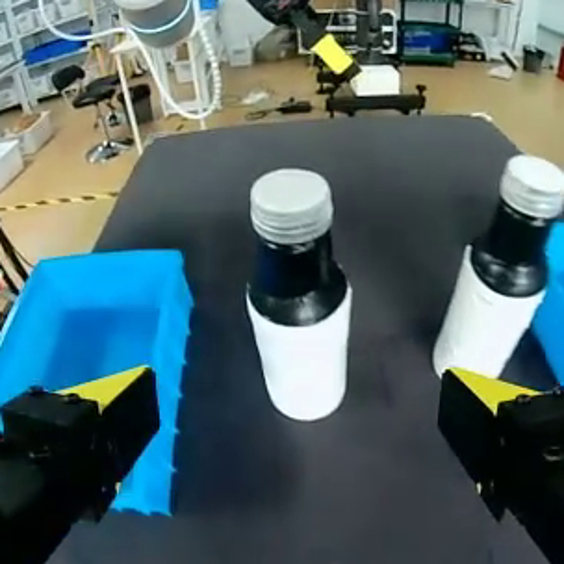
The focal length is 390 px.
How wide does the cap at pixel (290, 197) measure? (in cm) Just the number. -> 3.9
